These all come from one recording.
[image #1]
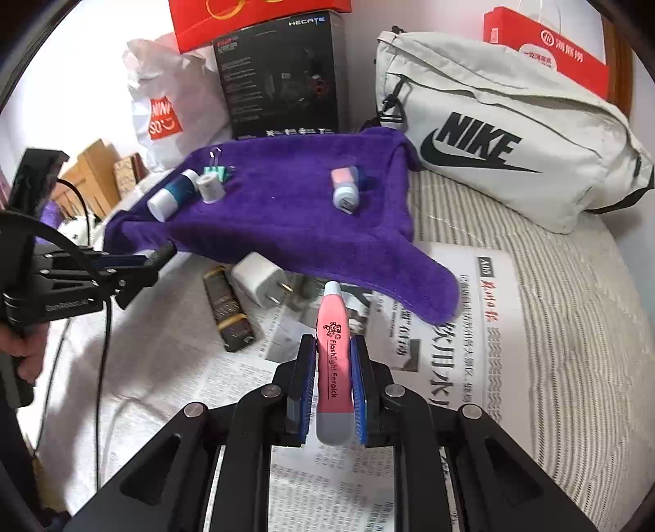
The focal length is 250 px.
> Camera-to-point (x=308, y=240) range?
around 169 mm
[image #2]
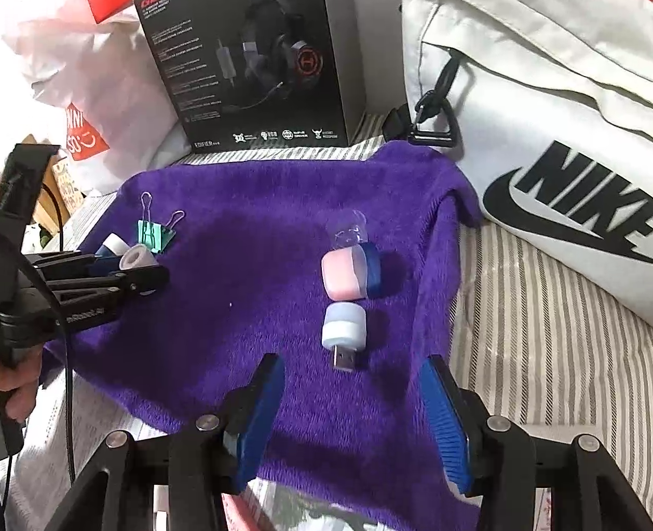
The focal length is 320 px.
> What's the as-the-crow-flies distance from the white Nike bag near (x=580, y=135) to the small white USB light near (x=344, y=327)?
around 164 mm
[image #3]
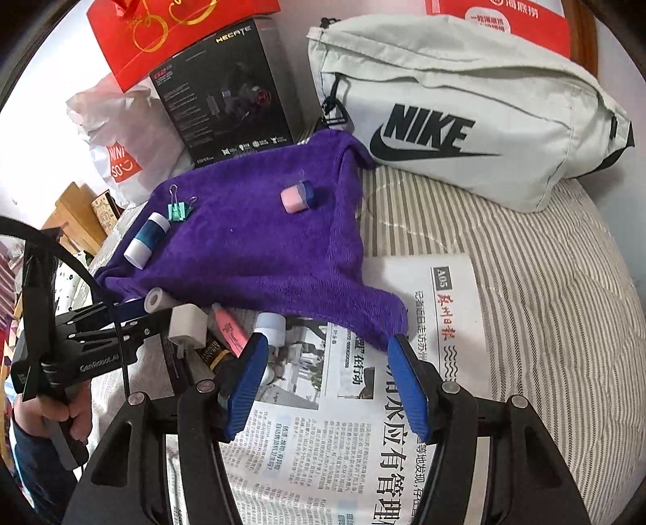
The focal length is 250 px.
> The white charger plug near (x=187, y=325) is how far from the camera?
around 167 mm
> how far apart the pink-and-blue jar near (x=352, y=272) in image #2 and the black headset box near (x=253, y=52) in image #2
around 236 mm
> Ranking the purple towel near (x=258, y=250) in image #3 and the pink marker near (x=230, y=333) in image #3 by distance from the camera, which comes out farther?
the purple towel
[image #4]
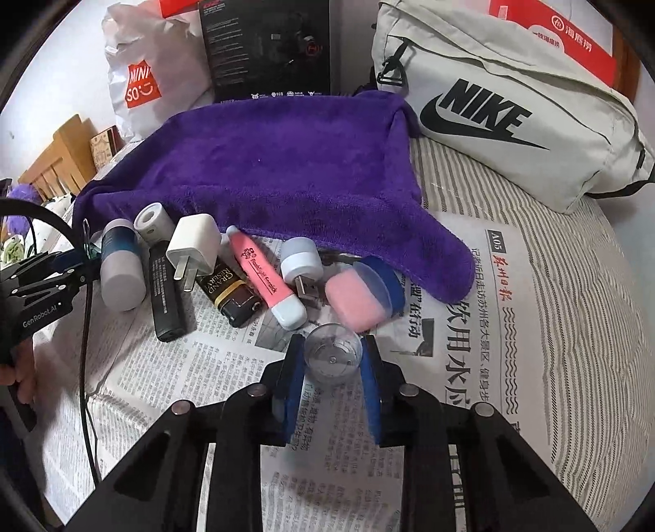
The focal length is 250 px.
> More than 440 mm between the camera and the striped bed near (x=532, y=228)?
no
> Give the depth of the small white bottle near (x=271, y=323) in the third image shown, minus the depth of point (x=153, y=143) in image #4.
-75 mm
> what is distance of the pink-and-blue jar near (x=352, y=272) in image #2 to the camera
around 184 mm
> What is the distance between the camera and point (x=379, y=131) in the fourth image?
around 239 mm
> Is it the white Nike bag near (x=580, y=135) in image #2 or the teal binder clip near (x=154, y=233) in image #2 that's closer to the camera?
the white Nike bag
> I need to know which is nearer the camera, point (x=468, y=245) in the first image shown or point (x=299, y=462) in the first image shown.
point (x=299, y=462) in the first image shown
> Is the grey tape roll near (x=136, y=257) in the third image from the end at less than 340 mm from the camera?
yes
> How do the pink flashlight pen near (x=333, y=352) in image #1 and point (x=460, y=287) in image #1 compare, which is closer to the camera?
the pink flashlight pen near (x=333, y=352) in image #1
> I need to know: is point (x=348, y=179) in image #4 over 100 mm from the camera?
yes
